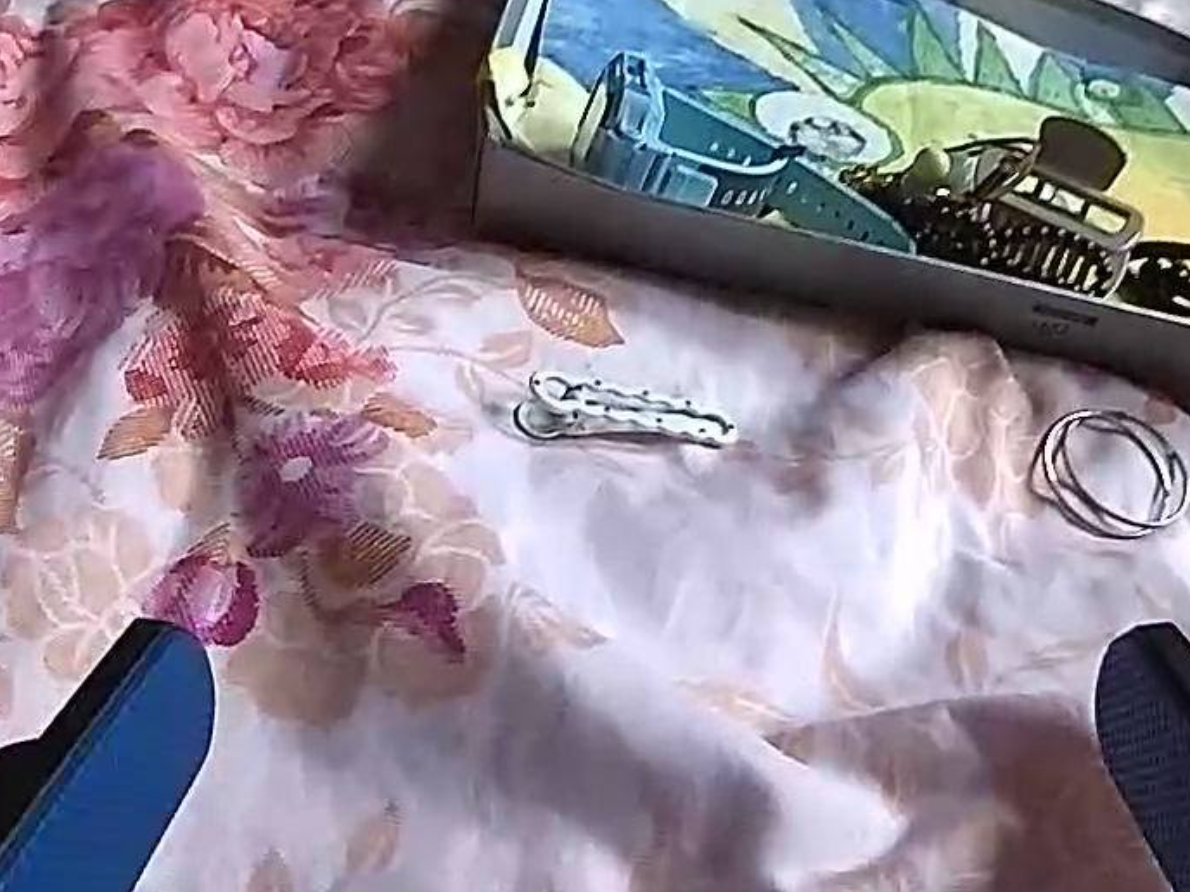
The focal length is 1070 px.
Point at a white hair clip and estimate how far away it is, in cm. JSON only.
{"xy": [623, 415], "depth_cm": 26.6}
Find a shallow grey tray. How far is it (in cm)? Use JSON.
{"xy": [813, 294], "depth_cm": 31.7}
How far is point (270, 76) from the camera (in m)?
0.372
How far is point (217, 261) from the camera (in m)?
0.242
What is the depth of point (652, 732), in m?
0.178
